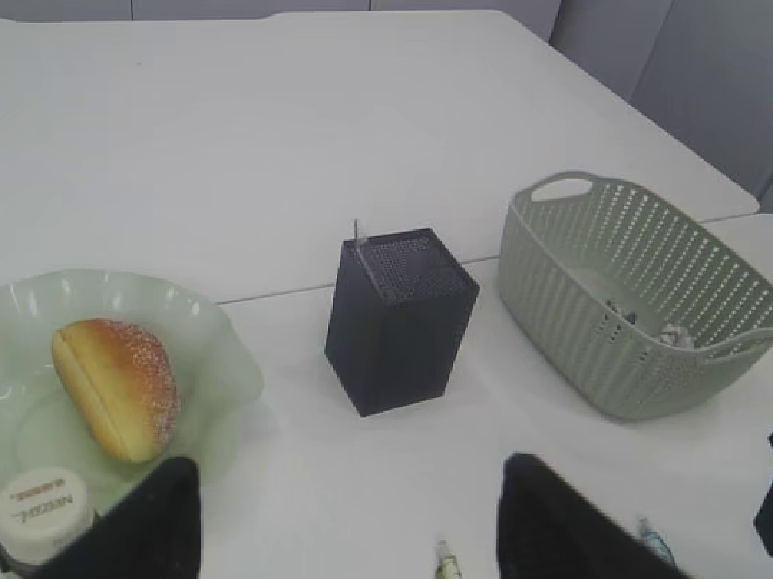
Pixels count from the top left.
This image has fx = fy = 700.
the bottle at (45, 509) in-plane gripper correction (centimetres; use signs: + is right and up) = [-10.6, -7.9]
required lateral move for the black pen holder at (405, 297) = right
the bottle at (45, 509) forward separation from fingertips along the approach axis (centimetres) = 10.7
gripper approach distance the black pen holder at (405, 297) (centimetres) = 32.1
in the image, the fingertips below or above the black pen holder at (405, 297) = below
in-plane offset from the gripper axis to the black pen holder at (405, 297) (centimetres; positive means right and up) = [3.8, -7.5]
